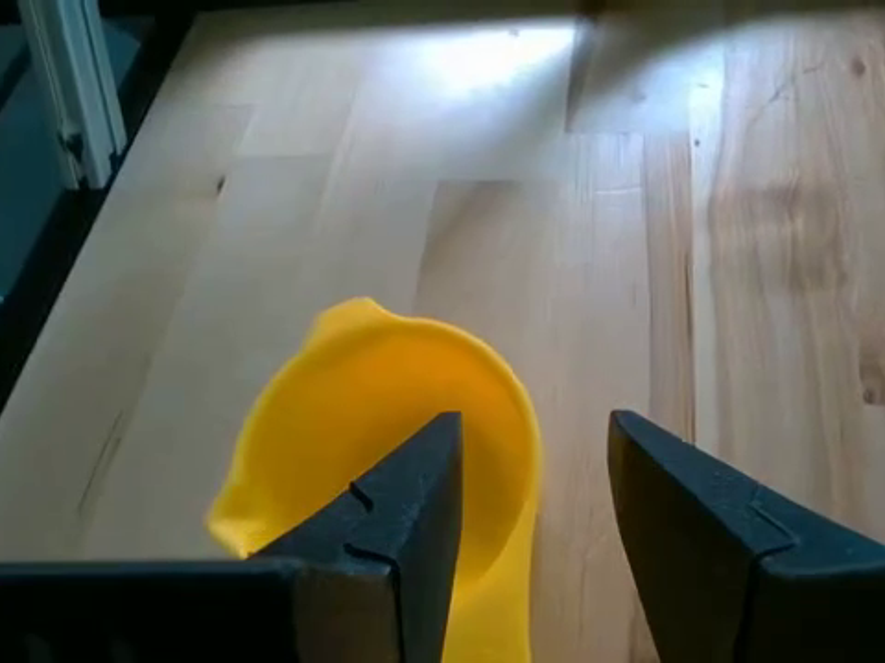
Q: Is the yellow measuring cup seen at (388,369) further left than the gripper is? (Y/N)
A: Y
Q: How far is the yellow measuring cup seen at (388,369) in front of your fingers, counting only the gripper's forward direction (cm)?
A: Around 4.3 centimeters forward.
